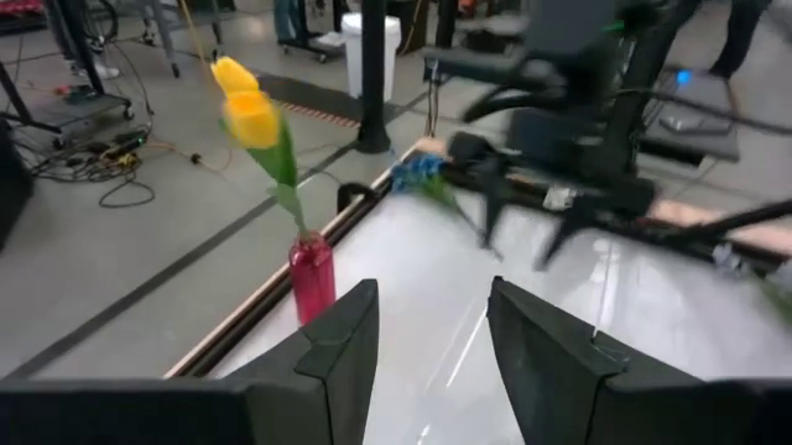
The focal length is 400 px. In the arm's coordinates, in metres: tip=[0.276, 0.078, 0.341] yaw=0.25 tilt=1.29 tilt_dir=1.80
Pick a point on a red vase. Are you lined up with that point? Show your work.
Red vase: pixel (312, 272)
Where the gripper would land if lowered vertically: below the image
Offset right in the image ≈ -0.101 m
Offset up in the image ≈ 0.272 m
Image right, in the arm's axes = (cos(yaw), sin(yaw)) = (cos(0.25), sin(0.25)) = (0.969, 0.247)
Image up, in the arm's axes = (-sin(yaw), cos(yaw)) = (-0.247, 0.969)
Move = offset right × image right + offset up × image up = -0.101 × (0.969, 0.247) + 0.272 × (-0.247, 0.969) = (-0.165, 0.239) m
Goal = tip + move = (0.276, 0.078) + (-0.165, 0.239) = (0.111, 0.317) m
Length of the move = √((-0.165)² + 0.239²) = 0.290 m
Lined up (within 0.02 m)? 0.290 ≥ 0.02, so no
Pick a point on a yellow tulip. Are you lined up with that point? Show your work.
Yellow tulip: pixel (251, 111)
Where the gripper would land if lowered vertically: below the image
Offset right in the image ≈ -0.115 m
Offset up in the image ≈ 0.204 m
Image right, in the arm's axes = (cos(yaw), sin(yaw)) = (cos(0.25), sin(0.25)) = (0.969, 0.247)
Image up, in the arm's axes = (-sin(yaw), cos(yaw)) = (-0.247, 0.969)
Move = offset right × image right + offset up × image up = -0.115 × (0.969, 0.247) + 0.204 × (-0.247, 0.969) = (-0.162, 0.169) m
Goal = tip + move = (0.276, 0.078) + (-0.162, 0.169) = (0.114, 0.247) m
Length of the move = √((-0.162)² + 0.169²) = 0.234 m
Lined up (within 0.02 m)? 0.234 ≥ 0.02, so no
